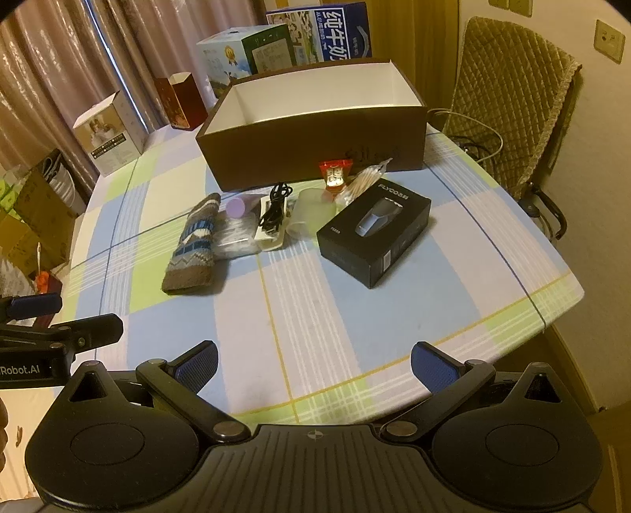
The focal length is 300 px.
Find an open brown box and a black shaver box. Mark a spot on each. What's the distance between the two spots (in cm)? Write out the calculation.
Open brown box: pixel (311, 154), depth ≈ 41.5 cm
Black shaver box: pixel (375, 233), depth ≈ 32.0 cm
Offset in the image plane ≈ 15.1 cm
Depth offset = 41.5 - 32.0 = 9.5 cm
Total distance = √(offset in the image plane² + depth offset²) = √(15.1² + 9.5²) = 17.8 cm
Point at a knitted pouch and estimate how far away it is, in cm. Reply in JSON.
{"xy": [195, 246], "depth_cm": 35.2}
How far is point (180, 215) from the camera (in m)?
0.474
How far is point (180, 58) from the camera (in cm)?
109.8
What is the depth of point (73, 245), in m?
1.035
